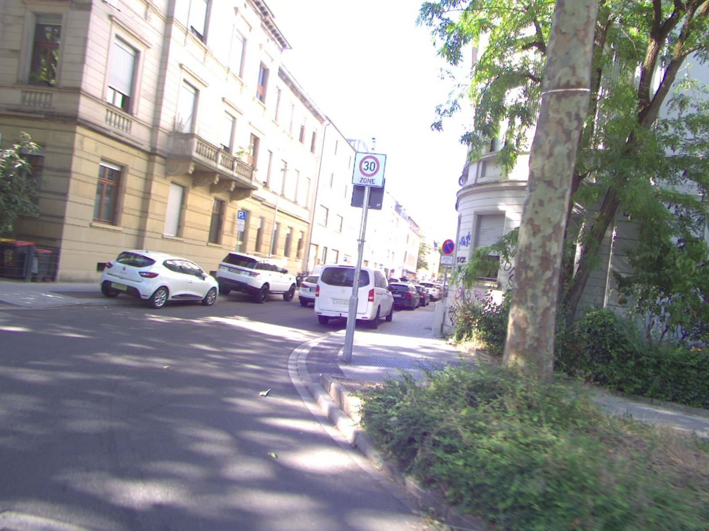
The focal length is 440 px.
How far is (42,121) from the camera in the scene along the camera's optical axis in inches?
542

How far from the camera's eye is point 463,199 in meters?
13.4

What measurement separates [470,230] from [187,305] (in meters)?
9.30

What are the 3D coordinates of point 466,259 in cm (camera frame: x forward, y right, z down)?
(1260, 327, -18)

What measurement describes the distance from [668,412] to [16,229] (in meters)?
17.2

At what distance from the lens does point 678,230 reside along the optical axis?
8.23m

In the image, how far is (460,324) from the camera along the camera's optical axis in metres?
11.2

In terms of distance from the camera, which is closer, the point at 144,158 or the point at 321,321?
the point at 321,321

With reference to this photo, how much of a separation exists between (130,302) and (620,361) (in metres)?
12.1

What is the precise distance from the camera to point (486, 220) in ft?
40.5

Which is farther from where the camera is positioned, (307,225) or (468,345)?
(307,225)

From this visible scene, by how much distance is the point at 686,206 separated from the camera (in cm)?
920

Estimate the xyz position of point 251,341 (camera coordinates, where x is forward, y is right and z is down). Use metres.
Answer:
(9.20, -2.16, 1.54)

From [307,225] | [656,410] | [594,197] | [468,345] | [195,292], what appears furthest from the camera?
[307,225]

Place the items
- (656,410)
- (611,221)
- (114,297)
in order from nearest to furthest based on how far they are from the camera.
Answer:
(656,410), (611,221), (114,297)

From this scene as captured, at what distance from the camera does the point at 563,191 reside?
12.4 ft

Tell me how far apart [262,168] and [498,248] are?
17.9m

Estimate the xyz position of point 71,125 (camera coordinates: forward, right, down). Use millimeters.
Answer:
(13595, -8530, -4082)

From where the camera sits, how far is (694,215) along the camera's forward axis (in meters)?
10.3

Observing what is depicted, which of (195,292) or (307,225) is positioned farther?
(307,225)

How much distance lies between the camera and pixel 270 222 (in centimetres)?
2754

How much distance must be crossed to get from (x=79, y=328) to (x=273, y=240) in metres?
21.3

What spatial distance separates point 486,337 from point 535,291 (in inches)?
231
